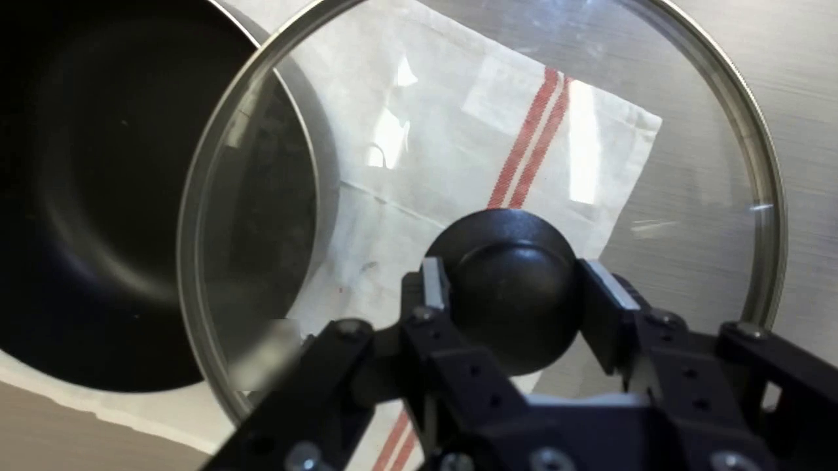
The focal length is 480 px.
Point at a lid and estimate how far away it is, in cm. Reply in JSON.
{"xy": [560, 110], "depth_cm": 33.9}
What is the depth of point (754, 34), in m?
0.324
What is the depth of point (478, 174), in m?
0.354
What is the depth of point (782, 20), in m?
0.321
